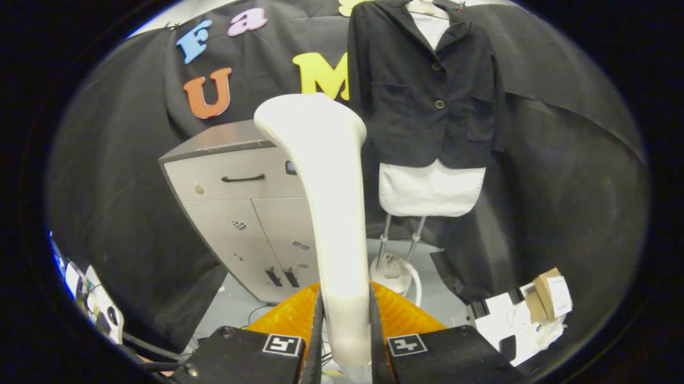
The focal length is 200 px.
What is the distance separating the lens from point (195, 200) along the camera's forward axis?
1.539ft

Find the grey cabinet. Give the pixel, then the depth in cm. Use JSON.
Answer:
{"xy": [237, 193], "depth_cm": 46.5}

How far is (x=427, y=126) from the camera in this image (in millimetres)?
459

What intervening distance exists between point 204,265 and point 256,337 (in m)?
1.346

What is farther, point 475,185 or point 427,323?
point 475,185

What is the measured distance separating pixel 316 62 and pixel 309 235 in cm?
85.1

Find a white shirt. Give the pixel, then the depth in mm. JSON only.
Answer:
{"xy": [430, 190], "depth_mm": 539}

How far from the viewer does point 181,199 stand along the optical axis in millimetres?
465

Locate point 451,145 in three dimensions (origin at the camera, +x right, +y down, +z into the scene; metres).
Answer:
(0.291, -0.147, 0.478)

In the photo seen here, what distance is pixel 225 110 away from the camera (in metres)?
0.824

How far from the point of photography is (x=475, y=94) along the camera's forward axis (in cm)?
39.8

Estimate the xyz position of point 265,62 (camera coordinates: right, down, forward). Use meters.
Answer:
(-0.363, -0.705, 0.703)

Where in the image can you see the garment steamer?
(325, 180)

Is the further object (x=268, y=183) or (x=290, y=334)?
(x=268, y=183)

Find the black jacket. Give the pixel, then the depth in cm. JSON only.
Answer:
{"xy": [427, 86], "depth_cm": 40.8}

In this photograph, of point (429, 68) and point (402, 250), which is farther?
point (402, 250)

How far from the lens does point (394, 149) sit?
497mm

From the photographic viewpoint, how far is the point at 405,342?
0.190 feet

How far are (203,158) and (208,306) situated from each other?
41.52 inches

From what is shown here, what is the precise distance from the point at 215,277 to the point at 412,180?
1.269m

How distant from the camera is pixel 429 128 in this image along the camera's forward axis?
1.513 ft
